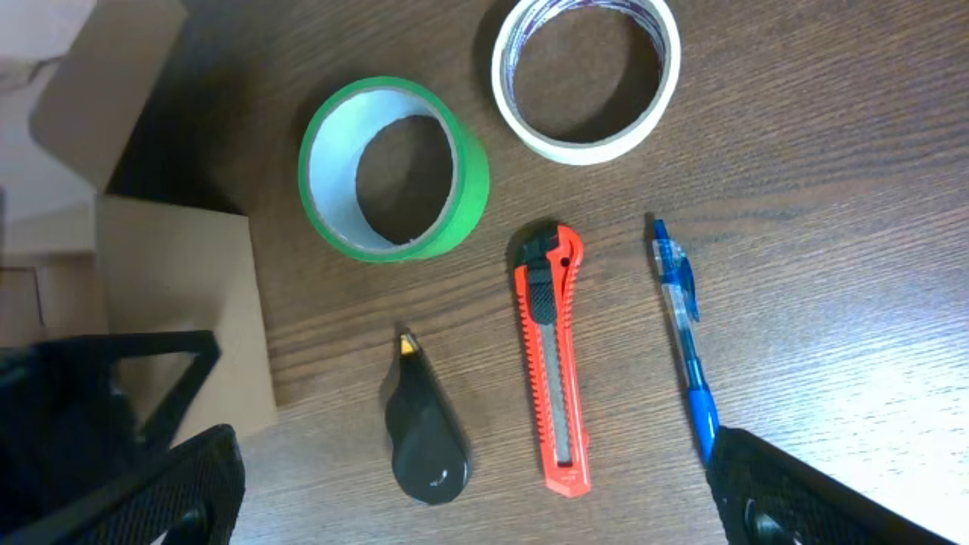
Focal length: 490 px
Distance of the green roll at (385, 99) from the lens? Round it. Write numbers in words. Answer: twenty-five centimetres
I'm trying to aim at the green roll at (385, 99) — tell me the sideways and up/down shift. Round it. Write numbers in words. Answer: left: five centimetres, up: five centimetres
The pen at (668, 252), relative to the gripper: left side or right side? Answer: right
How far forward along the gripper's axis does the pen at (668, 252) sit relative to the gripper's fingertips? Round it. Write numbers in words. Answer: sixteen centimetres
